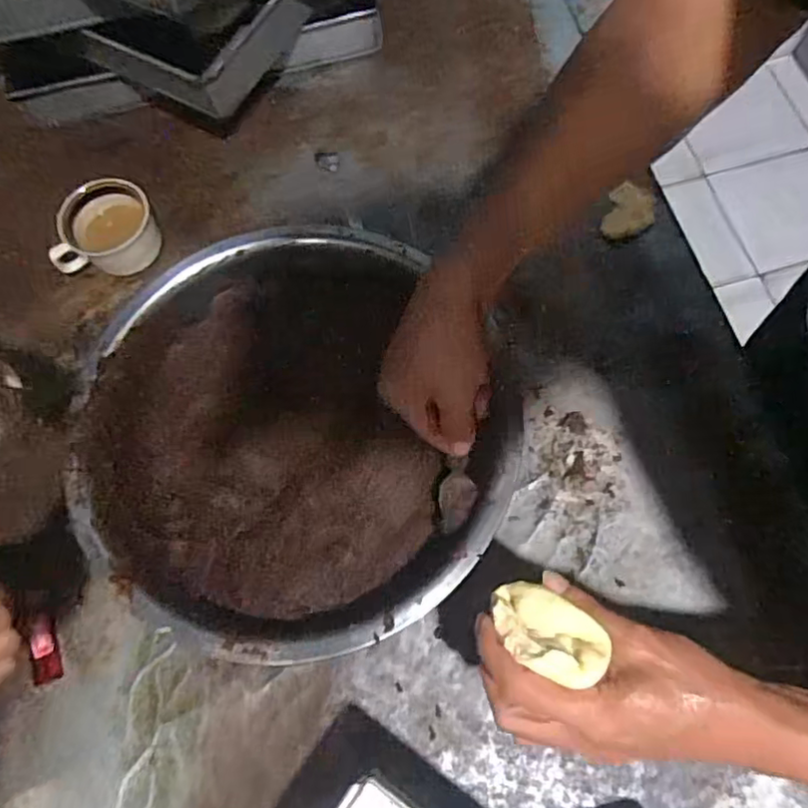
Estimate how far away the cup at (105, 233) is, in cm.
65.8
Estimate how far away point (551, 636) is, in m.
0.346
